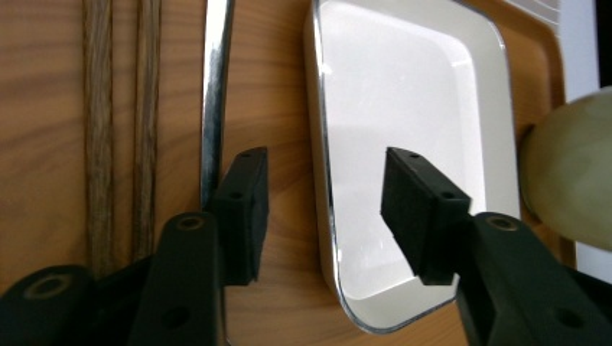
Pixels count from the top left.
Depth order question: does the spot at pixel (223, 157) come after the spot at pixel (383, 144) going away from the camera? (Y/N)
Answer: N
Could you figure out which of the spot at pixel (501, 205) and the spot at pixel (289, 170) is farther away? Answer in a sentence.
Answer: It's the spot at pixel (501, 205).
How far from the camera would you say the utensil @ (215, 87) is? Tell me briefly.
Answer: 11.0 centimeters, roughly.
